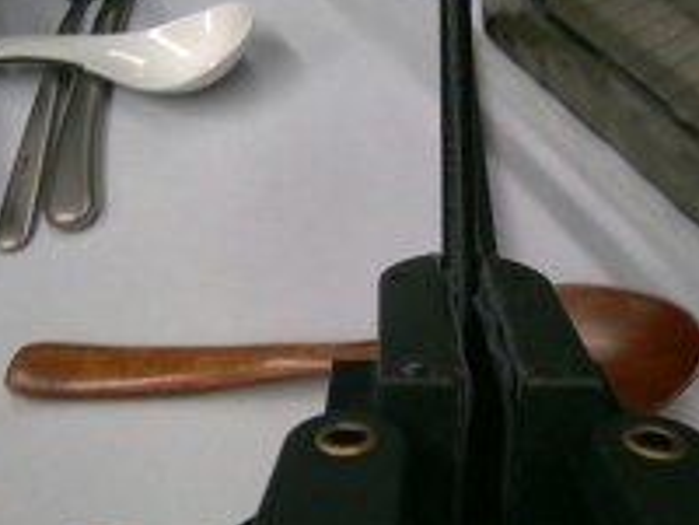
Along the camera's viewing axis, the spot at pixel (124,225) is twenty-five centimetres out.
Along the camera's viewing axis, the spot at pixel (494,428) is eight centimetres out.
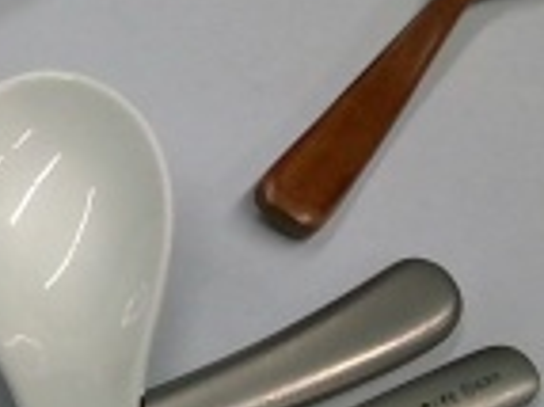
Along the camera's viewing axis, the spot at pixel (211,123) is nineteen centimetres out.
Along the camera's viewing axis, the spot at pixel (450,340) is sixteen centimetres out.
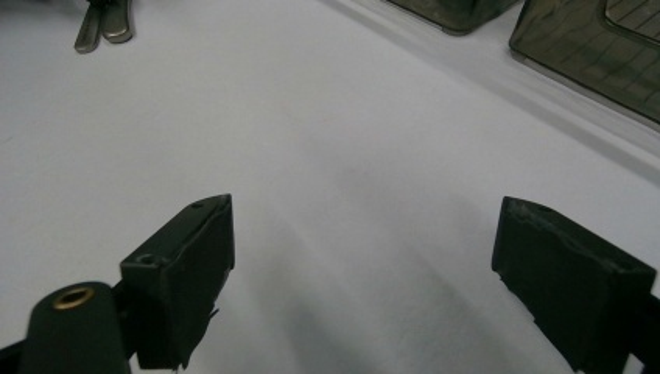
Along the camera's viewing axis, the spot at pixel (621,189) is thirteen centimetres out.
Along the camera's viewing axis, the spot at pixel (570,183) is thirteen centimetres out.
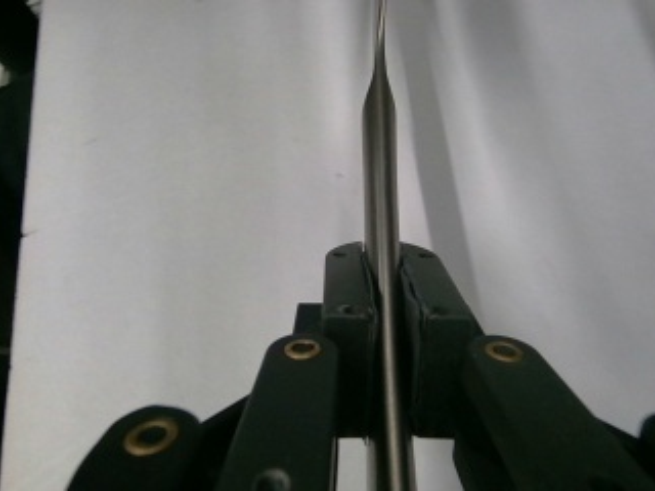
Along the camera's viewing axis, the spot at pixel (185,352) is fourteen centimetres out.
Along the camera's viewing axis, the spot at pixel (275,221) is fifteen centimetres out.
